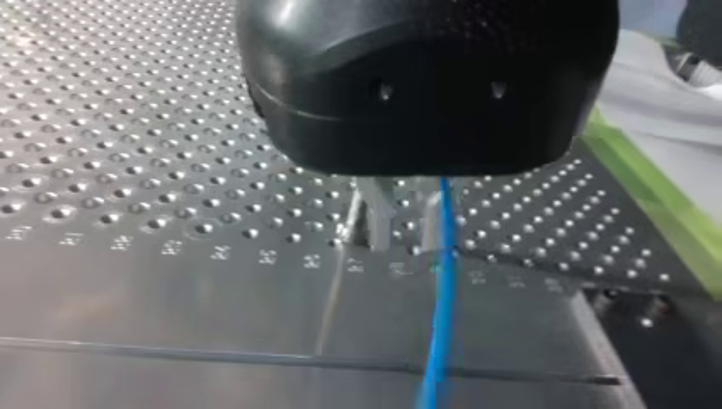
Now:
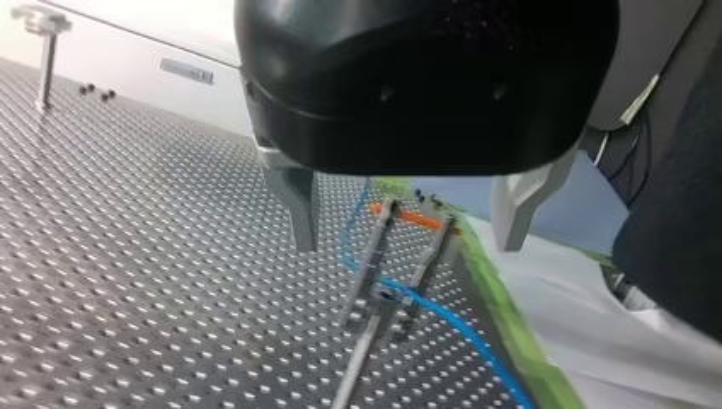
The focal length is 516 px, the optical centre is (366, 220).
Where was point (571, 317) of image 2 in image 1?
[631, 91]
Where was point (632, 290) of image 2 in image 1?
[698, 69]
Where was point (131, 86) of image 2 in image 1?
out of view
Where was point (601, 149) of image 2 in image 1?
out of view
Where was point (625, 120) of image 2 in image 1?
out of view
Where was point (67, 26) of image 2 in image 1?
out of view
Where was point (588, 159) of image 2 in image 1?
out of view
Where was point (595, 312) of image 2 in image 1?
[657, 87]
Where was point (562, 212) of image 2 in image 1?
out of view
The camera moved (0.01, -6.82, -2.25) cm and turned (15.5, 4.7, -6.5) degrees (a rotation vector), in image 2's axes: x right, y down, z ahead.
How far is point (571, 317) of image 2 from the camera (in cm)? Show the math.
In image 1: (631, 91)
Lens distortion: small
With the camera's turn undone = (631, 91) rotated by (-15.5, -4.7, 6.5) degrees = (579, 262)
Parallax in y = 262 − 317 = -55 px
Pixels from centre = 262 − 220 = 42 px
Depth = (focal length × move down − pixels from centre × move ahead) / parallax = (516 × (-6.82) − 42 × (-2.25)) / (-55) = (-3519.12 − (-94.5)) / (-55) = -3424.62 / (-55) = 62.3 cm
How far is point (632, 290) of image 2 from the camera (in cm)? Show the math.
In image 1: (698, 69)
Lens distortion: small
With the camera's turn undone = (698, 69) rotated by (-15.5, -4.7, 6.5) degrees = (638, 249)
Parallax in y = 249 − 290 = -41 px
Pixels from centre = 249 − 220 = 29 px
Depth = (focal length × move down − pixels from centre × move ahead) / parallax = (516 × (-6.82) − 29 × (-2.25)) / (-41) = (-3519.12 − (-65.25)) / (-41) = -3453.87 / (-41) = 84.2 cm
